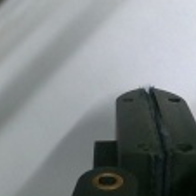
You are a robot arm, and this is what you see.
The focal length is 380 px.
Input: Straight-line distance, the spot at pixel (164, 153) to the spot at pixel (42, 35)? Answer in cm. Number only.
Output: 6.9
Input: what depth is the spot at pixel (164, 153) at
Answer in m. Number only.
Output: 0.077
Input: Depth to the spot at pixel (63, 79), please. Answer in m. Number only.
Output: 0.124
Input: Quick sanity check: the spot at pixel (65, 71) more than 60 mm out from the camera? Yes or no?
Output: Yes
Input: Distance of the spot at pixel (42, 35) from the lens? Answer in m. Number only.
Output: 0.129
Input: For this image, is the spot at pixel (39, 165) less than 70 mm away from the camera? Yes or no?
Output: No
